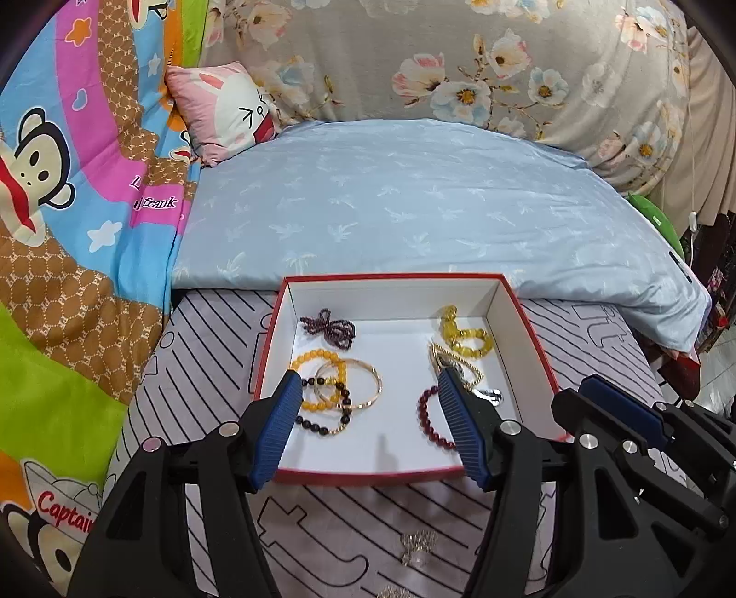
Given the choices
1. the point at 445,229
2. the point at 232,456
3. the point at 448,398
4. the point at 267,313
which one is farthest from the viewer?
the point at 445,229

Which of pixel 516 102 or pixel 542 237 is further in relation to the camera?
pixel 516 102

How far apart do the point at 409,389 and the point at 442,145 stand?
737 mm

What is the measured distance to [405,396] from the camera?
24.8 centimetres

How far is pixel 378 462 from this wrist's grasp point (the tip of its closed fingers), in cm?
12.3

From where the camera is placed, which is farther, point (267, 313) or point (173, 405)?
point (267, 313)

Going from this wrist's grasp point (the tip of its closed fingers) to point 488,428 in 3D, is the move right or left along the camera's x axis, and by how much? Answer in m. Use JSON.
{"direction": "right", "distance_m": 0.038}

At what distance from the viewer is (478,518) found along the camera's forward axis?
162mm

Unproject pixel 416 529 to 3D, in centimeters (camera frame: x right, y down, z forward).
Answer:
(3.7, 17.6, 16.1)

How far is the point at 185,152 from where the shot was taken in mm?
493

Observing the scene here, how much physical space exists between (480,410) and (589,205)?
0.772m

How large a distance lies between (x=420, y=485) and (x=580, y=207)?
0.695m

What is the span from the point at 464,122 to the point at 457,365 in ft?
3.157

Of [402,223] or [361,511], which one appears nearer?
[361,511]

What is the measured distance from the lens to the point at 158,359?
261 mm

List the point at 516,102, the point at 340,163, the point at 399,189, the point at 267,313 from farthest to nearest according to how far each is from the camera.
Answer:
the point at 516,102 > the point at 340,163 > the point at 399,189 > the point at 267,313

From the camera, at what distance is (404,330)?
30.3 centimetres

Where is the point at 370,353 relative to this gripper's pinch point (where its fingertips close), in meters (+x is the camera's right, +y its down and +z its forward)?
(0.003, 0.021, 0.151)

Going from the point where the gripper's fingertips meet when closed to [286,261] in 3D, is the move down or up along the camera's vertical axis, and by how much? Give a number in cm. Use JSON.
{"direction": "up", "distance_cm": 8.0}

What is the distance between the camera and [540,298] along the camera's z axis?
0.331 m

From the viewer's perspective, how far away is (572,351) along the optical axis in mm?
273

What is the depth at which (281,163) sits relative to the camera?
1.932 ft

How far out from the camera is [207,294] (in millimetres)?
337

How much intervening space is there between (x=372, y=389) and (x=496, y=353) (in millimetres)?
138

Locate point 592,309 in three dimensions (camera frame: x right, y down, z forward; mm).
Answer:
(332, 16, 323)

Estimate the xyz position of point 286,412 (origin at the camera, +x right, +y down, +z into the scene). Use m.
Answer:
(-0.030, 0.042, 0.096)

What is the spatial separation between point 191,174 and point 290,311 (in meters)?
0.529
